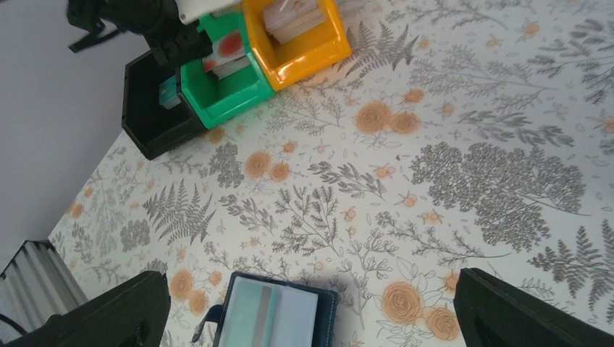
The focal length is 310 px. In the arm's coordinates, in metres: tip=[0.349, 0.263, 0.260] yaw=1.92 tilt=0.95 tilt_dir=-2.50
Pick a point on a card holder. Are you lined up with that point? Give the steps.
Card holder: at (326, 296)
Going straight down, the gripper lands at: (412, 313)
Gap right in the picture ≈ -0.074 m
Gap up in the picture ≈ 0.015 m
Picture right, in the arm's axes = (cos(yaw), sin(yaw)) = (cos(1.92), sin(1.92)) = (-0.342, 0.940)
Picture up, in the arm's axes = (-sin(yaw), cos(yaw)) = (-0.940, -0.342)
Move = gap right × picture right + gap up × picture up = -0.074 × (-0.342, 0.940) + 0.015 × (-0.940, -0.342) = (0.011, -0.075) m
Goal = tip + move = (0.349, 0.263) + (0.011, -0.075) = (0.360, 0.188) m
Length of the move = √(0.011² + (-0.075)²) = 0.076 m
Lined up (within 0.02 m)? 0.076 ≥ 0.02, so no
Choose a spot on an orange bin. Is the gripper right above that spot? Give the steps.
Orange bin: at (292, 68)
Going straight down, the gripper lands at: (412, 313)
Gap right in the picture ≈ -0.112 m
Gap up in the picture ≈ 0.309 m
Picture right, in the arm's axes = (cos(yaw), sin(yaw)) = (cos(1.92), sin(1.92)) = (-0.342, 0.940)
Picture up, in the arm's axes = (-sin(yaw), cos(yaw)) = (-0.940, -0.342)
Move = gap right × picture right + gap up × picture up = -0.112 × (-0.342, 0.940) + 0.309 × (-0.940, -0.342) = (-0.252, -0.211) m
Goal = tip + move = (0.349, 0.263) + (-0.252, -0.211) = (0.097, 0.052) m
Length of the move = √((-0.252)² + (-0.211)²) = 0.329 m
Lined up (within 0.02 m)? 0.329 ≥ 0.02, so no
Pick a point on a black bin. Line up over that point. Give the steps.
Black bin: at (175, 128)
Going straight down, the gripper lands at: (412, 313)
Gap right in the picture ≈ -0.309 m
Gap up in the picture ≈ 0.259 m
Picture right, in the arm's axes = (cos(yaw), sin(yaw)) = (cos(1.92), sin(1.92)) = (-0.342, 0.940)
Picture up, in the arm's axes = (-sin(yaw), cos(yaw)) = (-0.940, -0.342)
Move = gap right × picture right + gap up × picture up = -0.309 × (-0.342, 0.940) + 0.259 × (-0.940, -0.342) = (-0.138, -0.379) m
Goal = tip + move = (0.349, 0.263) + (-0.138, -0.379) = (0.211, -0.116) m
Length of the move = √((-0.138)² + (-0.379)²) = 0.403 m
Already lined up (within 0.02 m)? 0.403 ≥ 0.02, so no
